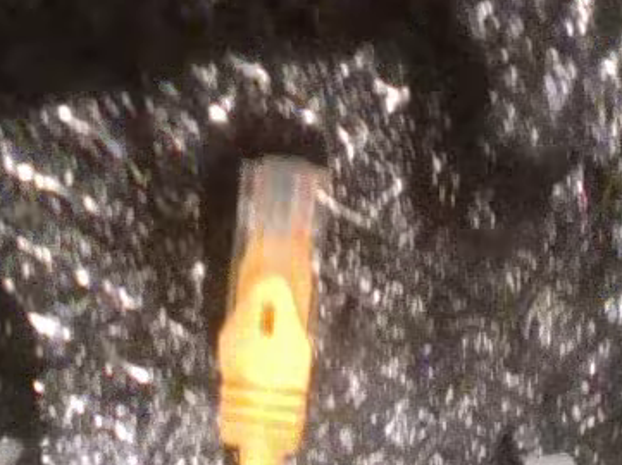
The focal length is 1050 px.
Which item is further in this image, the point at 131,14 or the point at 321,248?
the point at 321,248

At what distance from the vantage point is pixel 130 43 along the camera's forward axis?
12.5 cm

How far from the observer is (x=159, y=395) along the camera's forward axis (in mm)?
151

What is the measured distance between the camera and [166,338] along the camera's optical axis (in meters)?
0.147

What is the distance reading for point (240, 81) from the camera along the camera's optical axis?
0.429 ft

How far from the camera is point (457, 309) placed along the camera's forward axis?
15.7cm

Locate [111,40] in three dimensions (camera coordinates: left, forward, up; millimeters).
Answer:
(24, 125, 23)

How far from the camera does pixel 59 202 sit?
5.24 inches

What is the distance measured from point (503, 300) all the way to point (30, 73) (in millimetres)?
76

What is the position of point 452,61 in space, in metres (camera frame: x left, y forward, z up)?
(-0.018, 0.136, 0.022)

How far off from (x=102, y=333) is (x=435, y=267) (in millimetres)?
48

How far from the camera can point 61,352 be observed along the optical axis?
0.471 ft

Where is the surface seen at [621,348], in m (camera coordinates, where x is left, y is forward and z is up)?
(-0.049, 0.167, -0.018)

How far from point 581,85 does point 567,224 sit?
0.022m

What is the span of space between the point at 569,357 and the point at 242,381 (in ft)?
0.190

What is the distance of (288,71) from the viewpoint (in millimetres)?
132

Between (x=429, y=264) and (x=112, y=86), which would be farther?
(x=429, y=264)

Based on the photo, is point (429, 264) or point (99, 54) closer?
point (99, 54)

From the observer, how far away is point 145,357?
14.7cm

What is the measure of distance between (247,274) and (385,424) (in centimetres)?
4.6
